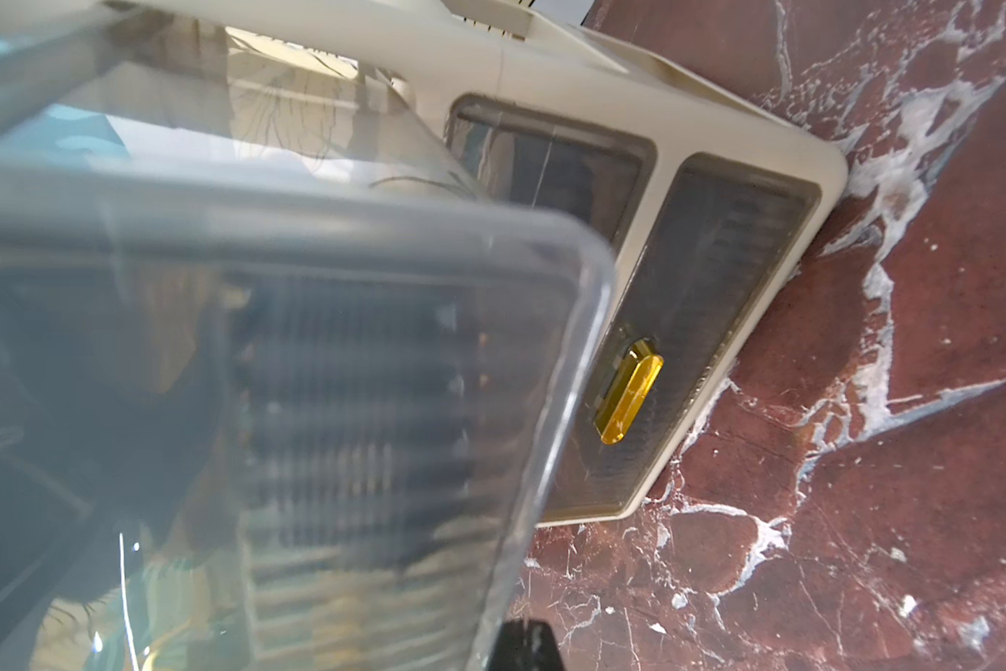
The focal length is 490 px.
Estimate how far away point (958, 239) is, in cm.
15.3
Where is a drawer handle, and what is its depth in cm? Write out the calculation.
Pixel: (641, 364)
Edges: (601, 439), (651, 345)
Span in pixels = sqrt((651 - 601)^2 + (439 - 345)^2) = 106 px
Physical span ≈ 4.8 cm
Depth = focal length * physical span / span in pixels = 490 * 4.8 / 106 = 22.2 cm
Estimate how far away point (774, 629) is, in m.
0.209
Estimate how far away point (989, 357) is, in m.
0.145
